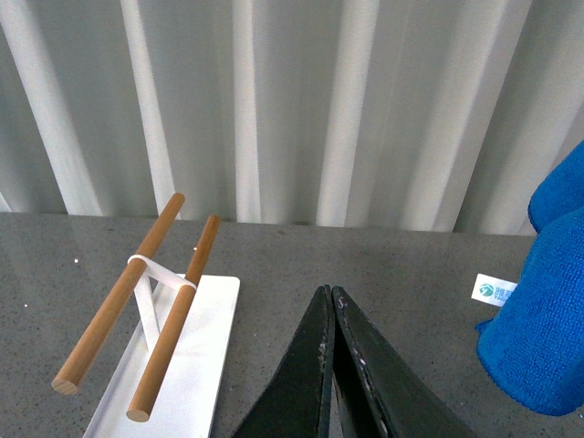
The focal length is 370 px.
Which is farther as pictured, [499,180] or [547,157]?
[499,180]

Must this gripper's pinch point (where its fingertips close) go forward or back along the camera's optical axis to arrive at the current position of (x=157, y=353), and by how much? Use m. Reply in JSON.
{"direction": "forward", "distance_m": 0.156}

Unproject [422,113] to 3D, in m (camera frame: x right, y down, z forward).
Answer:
(0.204, -0.174, 0.564)

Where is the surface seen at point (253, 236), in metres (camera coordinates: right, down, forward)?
(-0.065, 0.019, 0.613)

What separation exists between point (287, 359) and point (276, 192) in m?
0.56

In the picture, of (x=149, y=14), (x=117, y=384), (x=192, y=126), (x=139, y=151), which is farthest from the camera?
(x=139, y=151)

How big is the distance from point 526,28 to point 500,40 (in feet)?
0.24

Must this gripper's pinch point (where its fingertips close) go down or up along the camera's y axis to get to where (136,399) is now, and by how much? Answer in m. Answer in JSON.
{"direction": "down", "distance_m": 0.091}

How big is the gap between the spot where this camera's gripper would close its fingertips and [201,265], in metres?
0.28

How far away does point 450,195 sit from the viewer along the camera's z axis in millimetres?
612

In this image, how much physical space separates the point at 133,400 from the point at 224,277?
0.27 m

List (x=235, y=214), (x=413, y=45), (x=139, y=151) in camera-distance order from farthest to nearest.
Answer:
(x=235, y=214)
(x=139, y=151)
(x=413, y=45)

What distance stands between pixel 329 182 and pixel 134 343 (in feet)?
1.23

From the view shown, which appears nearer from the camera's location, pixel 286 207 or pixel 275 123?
pixel 275 123

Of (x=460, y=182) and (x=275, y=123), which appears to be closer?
(x=275, y=123)

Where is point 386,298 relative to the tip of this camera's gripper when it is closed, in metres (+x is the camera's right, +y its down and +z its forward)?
(0.120, 0.079, 0.395)

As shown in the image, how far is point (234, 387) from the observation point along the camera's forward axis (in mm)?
371

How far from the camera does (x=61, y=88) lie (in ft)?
1.68

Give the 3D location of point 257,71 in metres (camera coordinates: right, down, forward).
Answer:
(-0.046, -0.207, 0.490)

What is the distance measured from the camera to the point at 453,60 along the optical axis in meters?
0.51

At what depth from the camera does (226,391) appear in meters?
0.37

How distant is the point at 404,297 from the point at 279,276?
0.18 m

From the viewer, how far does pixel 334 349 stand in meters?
0.08

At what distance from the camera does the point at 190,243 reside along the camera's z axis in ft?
1.92

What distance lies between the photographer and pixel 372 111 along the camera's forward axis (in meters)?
0.55

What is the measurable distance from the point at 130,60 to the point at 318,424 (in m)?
0.58

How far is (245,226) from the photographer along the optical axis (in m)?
0.64
